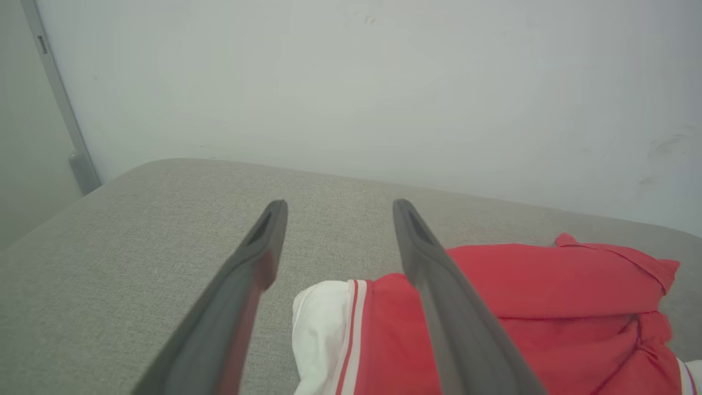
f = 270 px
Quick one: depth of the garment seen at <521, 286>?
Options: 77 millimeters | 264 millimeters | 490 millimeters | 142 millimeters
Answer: 264 millimeters
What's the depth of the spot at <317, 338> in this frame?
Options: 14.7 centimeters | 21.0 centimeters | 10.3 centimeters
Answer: 21.0 centimeters
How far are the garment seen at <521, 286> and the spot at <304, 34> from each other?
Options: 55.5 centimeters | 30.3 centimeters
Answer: 55.5 centimeters
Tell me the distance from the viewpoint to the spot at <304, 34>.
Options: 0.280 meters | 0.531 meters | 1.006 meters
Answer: 0.531 meters
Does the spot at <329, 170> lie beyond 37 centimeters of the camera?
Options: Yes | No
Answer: Yes
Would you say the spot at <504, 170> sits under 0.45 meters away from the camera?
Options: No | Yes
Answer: No
